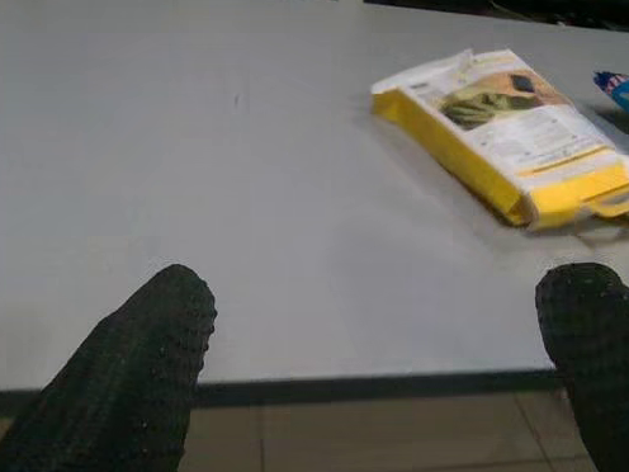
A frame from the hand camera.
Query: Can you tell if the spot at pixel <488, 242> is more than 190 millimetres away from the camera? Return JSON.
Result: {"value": true}
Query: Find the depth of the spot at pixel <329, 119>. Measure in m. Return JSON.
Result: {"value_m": 0.408}
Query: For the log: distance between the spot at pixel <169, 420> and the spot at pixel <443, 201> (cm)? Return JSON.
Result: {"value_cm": 27.8}
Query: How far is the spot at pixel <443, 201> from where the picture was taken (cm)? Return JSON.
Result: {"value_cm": 32.9}
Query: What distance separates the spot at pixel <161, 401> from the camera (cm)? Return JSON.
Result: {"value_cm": 7.5}
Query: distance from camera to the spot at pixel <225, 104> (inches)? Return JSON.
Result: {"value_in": 16.0}
